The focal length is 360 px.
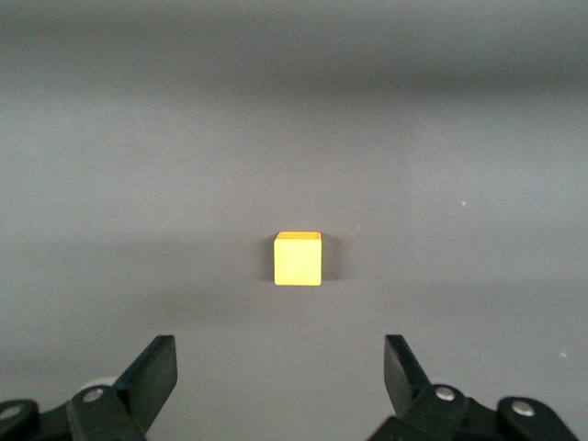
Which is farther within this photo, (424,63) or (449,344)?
(449,344)

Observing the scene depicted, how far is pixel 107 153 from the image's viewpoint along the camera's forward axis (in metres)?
0.416

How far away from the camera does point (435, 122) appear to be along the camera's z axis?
0.400 m

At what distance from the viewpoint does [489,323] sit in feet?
1.430

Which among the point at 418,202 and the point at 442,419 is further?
the point at 418,202

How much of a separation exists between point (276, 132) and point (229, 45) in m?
0.109

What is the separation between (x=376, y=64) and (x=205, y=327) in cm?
37.3

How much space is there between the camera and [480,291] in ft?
1.409

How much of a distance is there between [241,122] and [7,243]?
1.078 ft

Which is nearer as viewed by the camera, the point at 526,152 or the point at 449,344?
the point at 526,152

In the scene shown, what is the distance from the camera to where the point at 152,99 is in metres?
0.405

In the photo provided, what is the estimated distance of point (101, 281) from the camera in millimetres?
442

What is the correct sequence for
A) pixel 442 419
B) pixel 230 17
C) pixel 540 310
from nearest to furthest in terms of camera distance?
pixel 442 419 → pixel 230 17 → pixel 540 310

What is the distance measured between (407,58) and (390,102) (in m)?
0.050

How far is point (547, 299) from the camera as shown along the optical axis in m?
0.429

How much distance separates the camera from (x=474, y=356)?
0.443 m

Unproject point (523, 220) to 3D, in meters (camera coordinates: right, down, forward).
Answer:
(0.267, -0.001, 0.415)

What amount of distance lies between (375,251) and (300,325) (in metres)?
0.131

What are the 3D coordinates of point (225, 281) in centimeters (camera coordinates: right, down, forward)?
(-8.7, 7.3, 43.7)

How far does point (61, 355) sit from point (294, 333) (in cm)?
30.7

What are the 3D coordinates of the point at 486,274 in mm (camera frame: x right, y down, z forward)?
(229, 63, 426)

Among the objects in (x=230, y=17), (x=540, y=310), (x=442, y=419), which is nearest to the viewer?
(x=442, y=419)

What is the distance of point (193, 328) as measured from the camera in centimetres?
44.8
